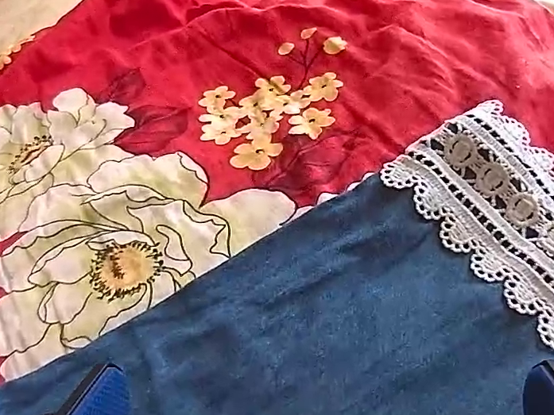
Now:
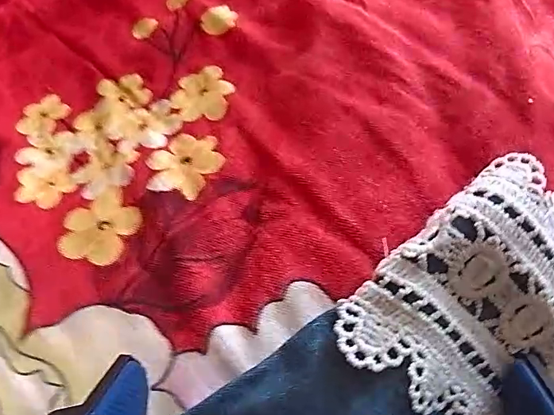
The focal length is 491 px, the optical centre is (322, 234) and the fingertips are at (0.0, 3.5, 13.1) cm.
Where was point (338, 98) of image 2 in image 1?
[402, 87]
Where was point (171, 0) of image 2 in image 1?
[303, 32]
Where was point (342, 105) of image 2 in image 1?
[403, 90]
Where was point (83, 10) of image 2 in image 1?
[240, 35]
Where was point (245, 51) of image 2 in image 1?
[350, 63]
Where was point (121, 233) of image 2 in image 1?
[270, 155]
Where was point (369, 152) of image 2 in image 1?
[416, 113]
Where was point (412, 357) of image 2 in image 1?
[417, 184]
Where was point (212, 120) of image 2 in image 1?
[328, 100]
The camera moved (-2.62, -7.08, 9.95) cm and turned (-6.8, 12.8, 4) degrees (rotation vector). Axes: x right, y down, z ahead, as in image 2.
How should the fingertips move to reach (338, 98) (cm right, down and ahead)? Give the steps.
In image 1: (402, 87)
Lens distortion: too large to triangulate
Depth by eye ≈ 15.9 cm
Right of the camera = (x - centre x) * depth / focal length = (338 - 322) * 15.9 / 491 = 0.5 cm
Down from the camera = (y - centre y) * depth / focal length = (98 - 234) * 15.9 / 491 = -4.4 cm
Offset = (right, down, depth) - fingertips = (0.5, -4.4, 15.9) - (0.0, 3.5, 13.1) = (0.5, -7.9, 2.8) cm
If I closed now, would that point be between the fingertips? no
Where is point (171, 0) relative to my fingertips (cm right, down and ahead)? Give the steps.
In image 1: (303, 32)
Lens distortion: too large to triangulate
Depth by eye ≈ 20.2 cm
Right of the camera ≈ -7.0 cm
Down from the camera ≈ -10.9 cm
Offset = (right, down, depth) - fingertips = (-7.0, -10.9, 20.2) - (0.0, 3.5, 13.1) = (-7.0, -14.4, 7.1) cm
If I closed now, would that point be between the fingertips? no
